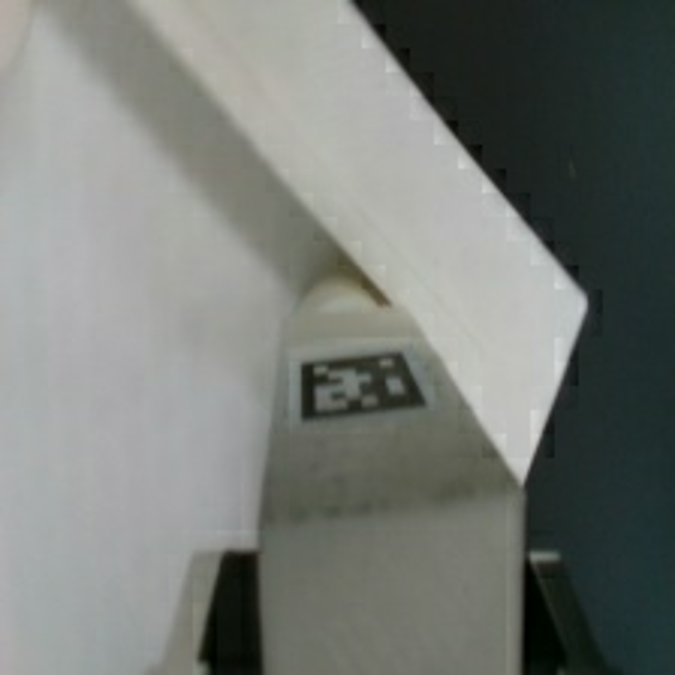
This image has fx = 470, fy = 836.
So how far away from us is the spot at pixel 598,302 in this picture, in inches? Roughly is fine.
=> About 6 inches.
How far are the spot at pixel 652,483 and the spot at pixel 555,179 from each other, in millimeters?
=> That's roughly 68 millimeters.
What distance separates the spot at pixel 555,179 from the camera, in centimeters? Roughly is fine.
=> About 15 centimeters from the camera.
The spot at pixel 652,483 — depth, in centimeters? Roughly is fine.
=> Its depth is about 16 centimeters.
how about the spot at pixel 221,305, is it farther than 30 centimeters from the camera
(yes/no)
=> no
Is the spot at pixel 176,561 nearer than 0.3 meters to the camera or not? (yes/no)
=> yes
